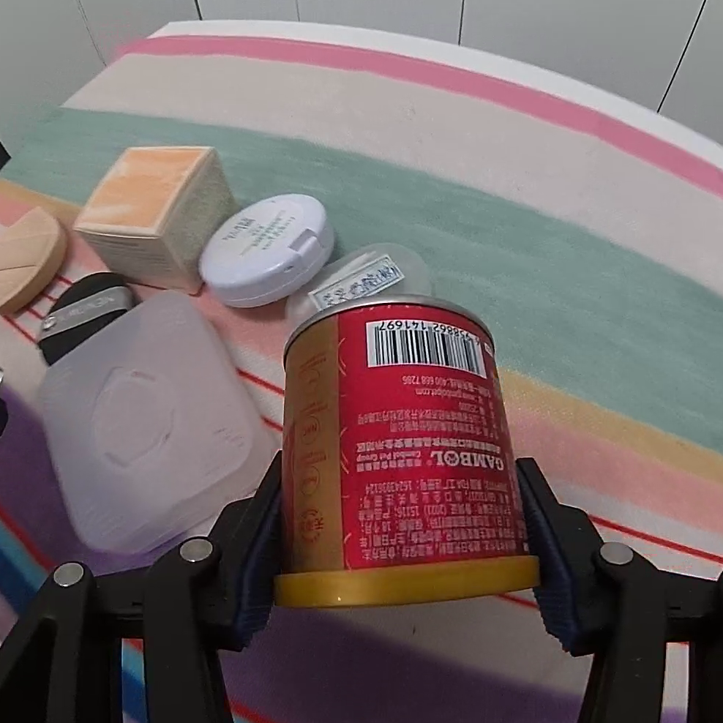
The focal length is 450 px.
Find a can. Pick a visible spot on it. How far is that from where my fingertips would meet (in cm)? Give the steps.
Where the fingertips would meet: at (404, 473), depth ≈ 12.9 cm
Can: at (401, 506), depth ≈ 7.6 cm
Ahead = object depth - fingertip depth = 7.6 - 12.9 = -5.3 cm
Right of the fingertips ≈ -0.1 cm
Down from the fingertips ≈ -0.9 cm
Straight-line distance = √(ahead² + right² + down²) = √((-5.3)² + (-0.1)² + (-0.9)²) = 5.4 cm
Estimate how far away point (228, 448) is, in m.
0.133
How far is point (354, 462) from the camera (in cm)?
8.0
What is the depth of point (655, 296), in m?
0.188
